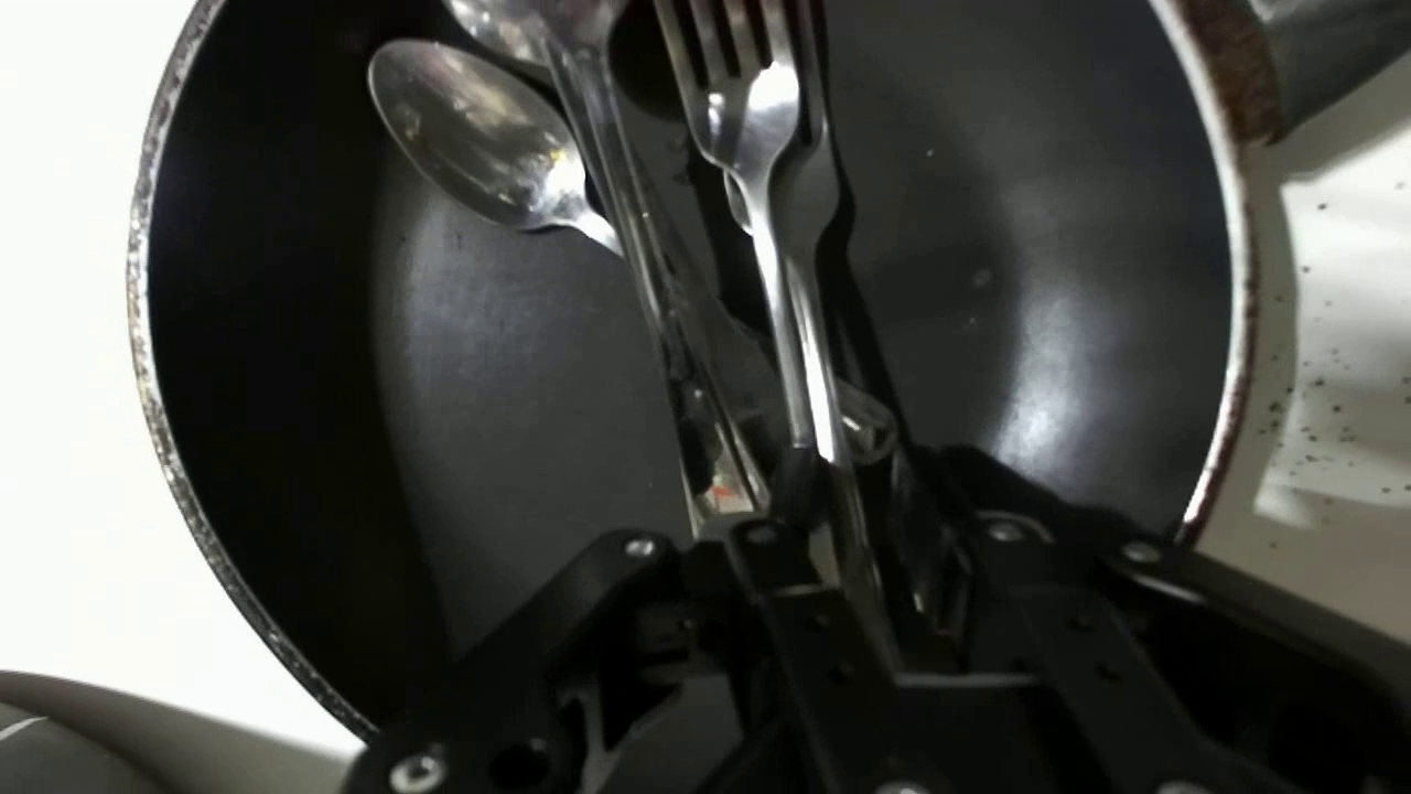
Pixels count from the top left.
Is the spoon at column 487, row 141 narrow enough for gripper fingers that max out at 4 centimetres? Answer: Yes.
Picture-wise, does getting the spoon at column 487, row 141 to the shallow black pan at column 409, row 417 require moving it down or up? Answer: Down.
The camera is staying still. Which way should the shallow black pan at column 409, row 417 move so it's centred from side to side in the photo? Answer: Right.
